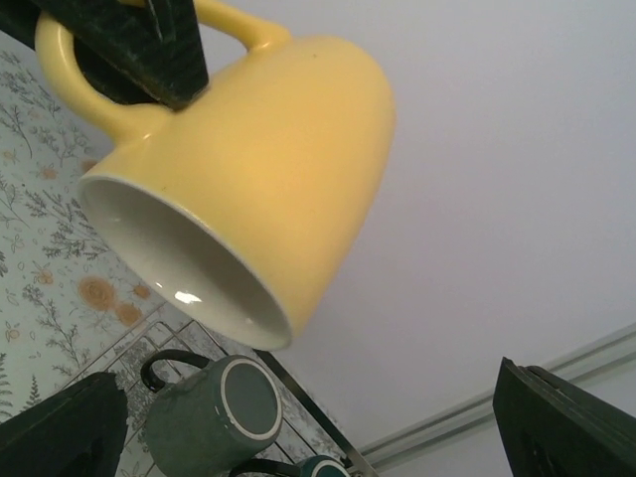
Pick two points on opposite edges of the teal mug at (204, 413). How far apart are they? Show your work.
True span ≈ 11.8 cm
Edges: (147, 413), (281, 413)
Apparent span = 281 − 147 = 134 px
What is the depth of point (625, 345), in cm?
47.5
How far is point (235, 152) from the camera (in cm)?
10.8
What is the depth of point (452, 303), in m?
0.526
